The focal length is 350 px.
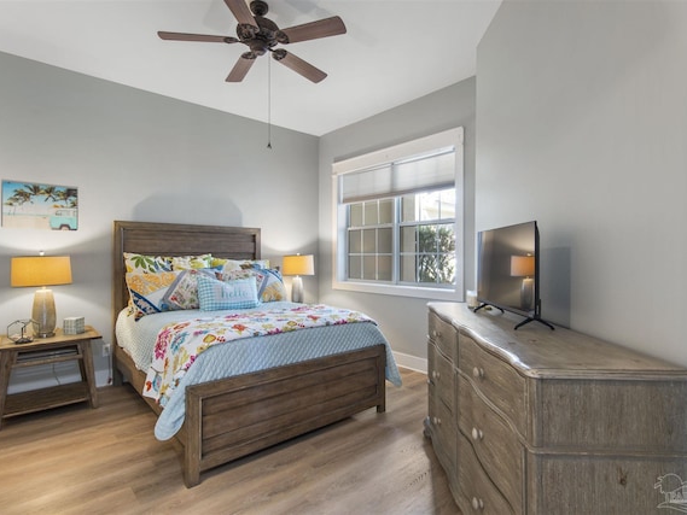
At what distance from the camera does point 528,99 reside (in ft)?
6.81

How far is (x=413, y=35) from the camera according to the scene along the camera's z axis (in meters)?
2.61

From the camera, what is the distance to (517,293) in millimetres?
1659

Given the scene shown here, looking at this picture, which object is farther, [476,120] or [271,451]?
[476,120]

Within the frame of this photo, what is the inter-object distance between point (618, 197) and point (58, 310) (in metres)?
3.93

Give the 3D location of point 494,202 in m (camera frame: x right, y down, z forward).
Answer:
(1.07, -0.39, 2.55)

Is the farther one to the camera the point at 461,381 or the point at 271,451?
the point at 271,451

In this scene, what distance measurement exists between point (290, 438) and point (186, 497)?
67 cm

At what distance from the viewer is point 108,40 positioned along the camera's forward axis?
265 centimetres

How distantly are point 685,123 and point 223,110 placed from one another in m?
3.93

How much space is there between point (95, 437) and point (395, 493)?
197 cm

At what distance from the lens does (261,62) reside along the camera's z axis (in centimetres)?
298

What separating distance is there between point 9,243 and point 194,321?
6.17ft

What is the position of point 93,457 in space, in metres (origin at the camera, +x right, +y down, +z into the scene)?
(-1.49, 1.19, 2.08)

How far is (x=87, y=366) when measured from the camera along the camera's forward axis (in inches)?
107

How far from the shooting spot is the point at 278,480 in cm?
190

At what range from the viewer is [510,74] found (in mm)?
2283

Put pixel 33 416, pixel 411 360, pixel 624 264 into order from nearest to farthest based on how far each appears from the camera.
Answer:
pixel 624 264
pixel 33 416
pixel 411 360

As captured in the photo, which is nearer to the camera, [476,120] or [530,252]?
[530,252]

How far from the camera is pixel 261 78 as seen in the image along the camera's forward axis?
3.25m

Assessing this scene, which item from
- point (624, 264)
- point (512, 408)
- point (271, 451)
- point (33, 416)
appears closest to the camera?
point (512, 408)

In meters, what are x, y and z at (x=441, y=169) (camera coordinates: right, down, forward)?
(0.98, -0.88, 3.58)

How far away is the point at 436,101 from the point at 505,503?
3331 millimetres
